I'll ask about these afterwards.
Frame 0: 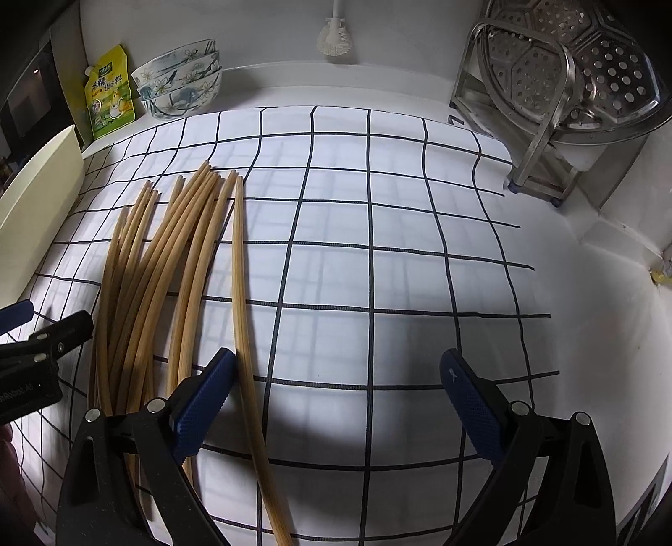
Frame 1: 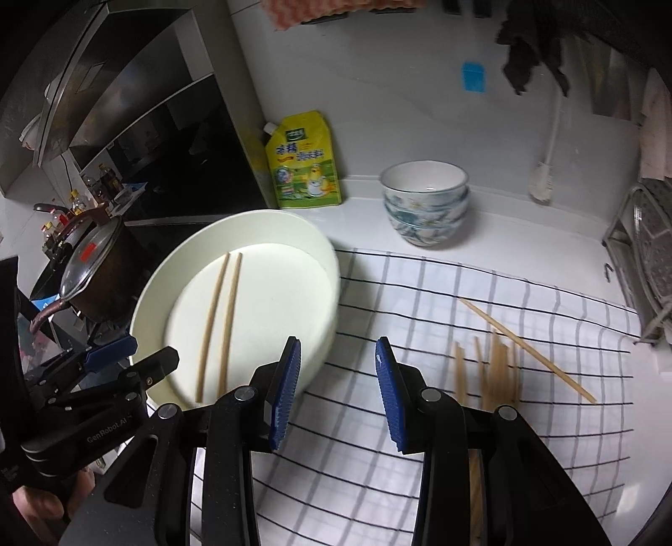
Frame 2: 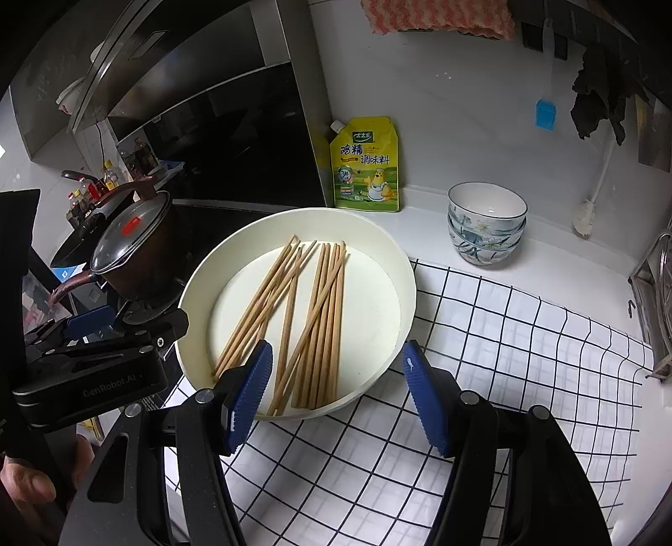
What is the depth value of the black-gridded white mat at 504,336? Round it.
28 cm.
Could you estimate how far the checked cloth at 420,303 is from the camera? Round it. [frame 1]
31 cm.
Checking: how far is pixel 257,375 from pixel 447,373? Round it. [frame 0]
9 cm.
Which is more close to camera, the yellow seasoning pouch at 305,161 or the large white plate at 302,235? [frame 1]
The large white plate.
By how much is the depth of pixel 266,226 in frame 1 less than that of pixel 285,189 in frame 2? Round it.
11 cm.
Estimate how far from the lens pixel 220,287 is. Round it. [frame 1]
35 cm.
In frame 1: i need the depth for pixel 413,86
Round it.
28 cm.
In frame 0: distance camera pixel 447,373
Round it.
10 cm.
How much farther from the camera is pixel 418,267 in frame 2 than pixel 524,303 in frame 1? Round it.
9 cm.
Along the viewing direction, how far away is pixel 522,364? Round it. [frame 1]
23 cm.
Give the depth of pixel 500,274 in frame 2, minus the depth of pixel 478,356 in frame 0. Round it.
22 cm.
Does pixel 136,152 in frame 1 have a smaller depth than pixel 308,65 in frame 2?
No.
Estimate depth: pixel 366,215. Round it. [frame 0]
16 cm.
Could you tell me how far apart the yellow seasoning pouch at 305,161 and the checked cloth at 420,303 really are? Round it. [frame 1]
31 cm.
